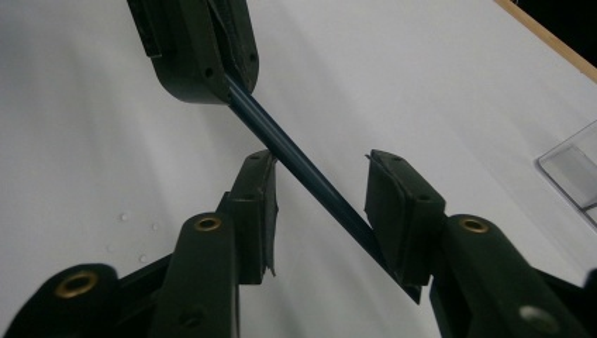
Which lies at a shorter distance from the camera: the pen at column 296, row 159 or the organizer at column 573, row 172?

the pen

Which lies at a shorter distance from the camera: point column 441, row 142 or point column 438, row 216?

point column 438, row 216

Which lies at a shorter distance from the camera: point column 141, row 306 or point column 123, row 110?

point column 141, row 306

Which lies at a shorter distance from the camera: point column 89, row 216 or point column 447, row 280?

point column 447, row 280

